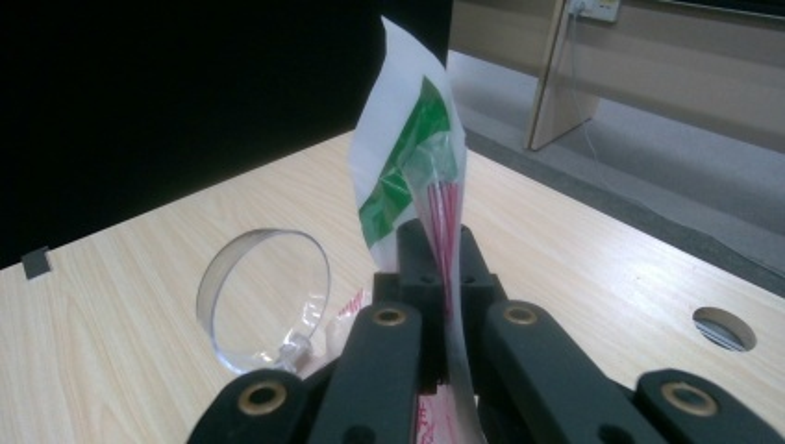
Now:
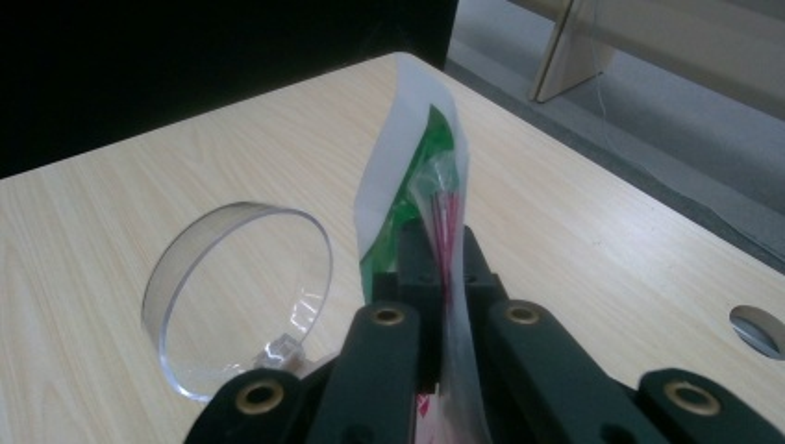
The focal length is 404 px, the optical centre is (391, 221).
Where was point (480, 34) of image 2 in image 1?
[473, 95]
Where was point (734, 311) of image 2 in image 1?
[697, 313]
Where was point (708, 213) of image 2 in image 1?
[711, 241]
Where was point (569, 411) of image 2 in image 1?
on the gripper
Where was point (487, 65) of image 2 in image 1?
[481, 121]
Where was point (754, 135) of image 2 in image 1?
[746, 164]
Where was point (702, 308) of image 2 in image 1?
[669, 311]
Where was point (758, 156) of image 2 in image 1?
[753, 183]
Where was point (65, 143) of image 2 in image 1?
[104, 217]
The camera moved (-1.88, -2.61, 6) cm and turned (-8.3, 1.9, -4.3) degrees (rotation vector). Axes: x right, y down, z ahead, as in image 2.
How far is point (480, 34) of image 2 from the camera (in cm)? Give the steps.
Match in image 1: (473, 95)
Lens distortion: small
With the camera's turn undone = (473, 95) rotated by (8.3, -1.9, 4.3) degrees = (475, 35)
Parallax in x = 475 - 480 = -5 px, too small to triangulate
Depth by eye ~ 215.5 cm
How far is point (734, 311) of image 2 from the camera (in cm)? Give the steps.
Match in image 1: (697, 313)
Lens distortion: small
With the camera's turn undone = (697, 313) rotated by (8.3, -1.9, 4.3) degrees = (664, 273)
Parallax in x = 664 - 734 = -70 px
Pixels from centre = 664 - 391 = 273 px
Depth = (focal length * move right - pixels from centre * move ahead) / parallax = (404 * (-1.88) - 273 * 6) / (-70) = (-759.52 - 1638) / (-70) = -2397.52 / (-70) = 34.3 cm
